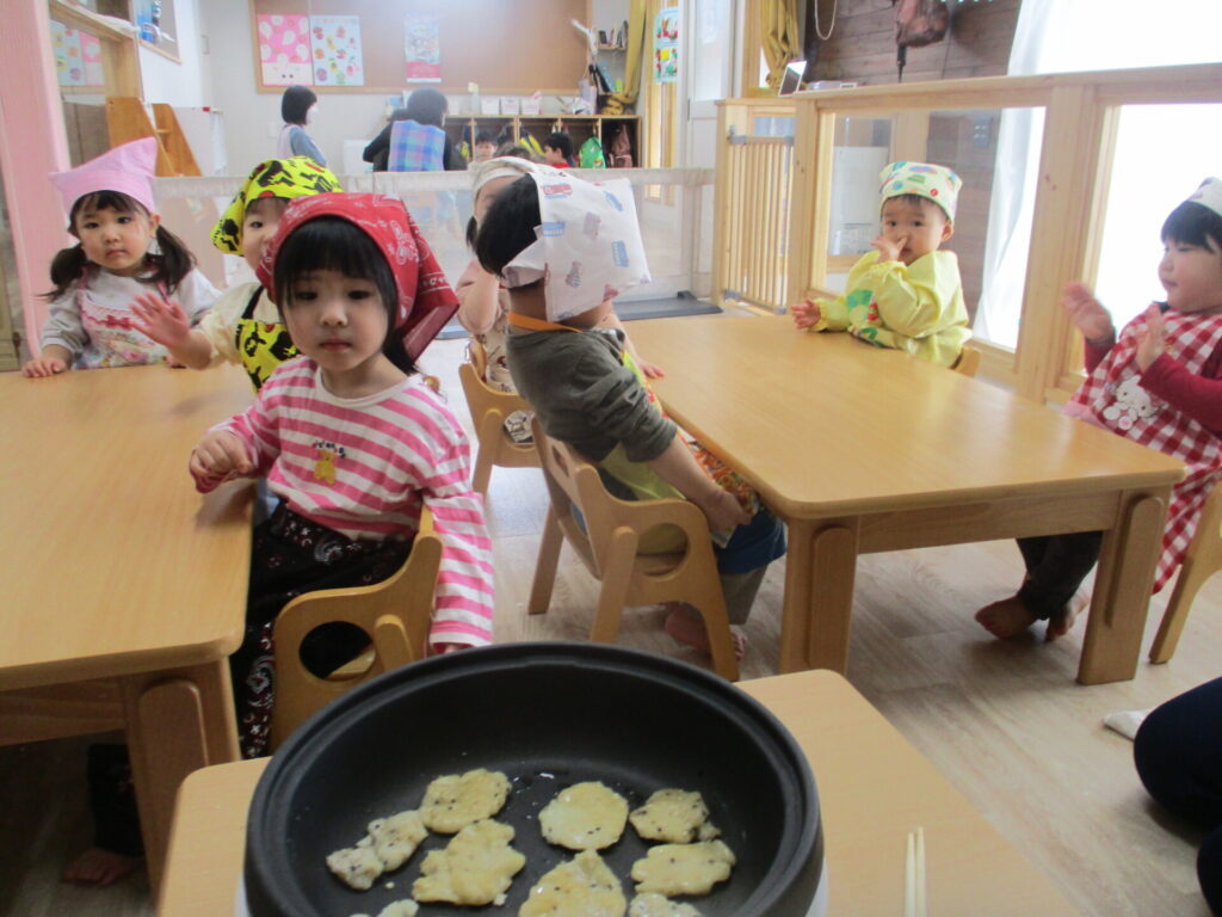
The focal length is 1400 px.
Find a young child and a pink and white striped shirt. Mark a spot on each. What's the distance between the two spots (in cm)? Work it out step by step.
Young child: pixel (351, 439), depth ~ 156.2 cm
Pink and white striped shirt: pixel (377, 477), depth ~ 155.2 cm
Difference across the image ~ 5.3 cm
Depth difference = 156.2 - 155.2 = 1.0 cm
Total distance = sqrt(difference across the image**2 + depth difference**2) = sqrt(5.3**2 + 1.0**2) = 5.4 cm
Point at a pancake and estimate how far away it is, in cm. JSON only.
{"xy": [584, 817], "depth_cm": 100.2}
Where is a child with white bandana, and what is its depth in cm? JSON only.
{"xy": [604, 382], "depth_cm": 172.0}
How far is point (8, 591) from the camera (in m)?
1.307
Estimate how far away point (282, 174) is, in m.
1.903
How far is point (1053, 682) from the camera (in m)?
1.963
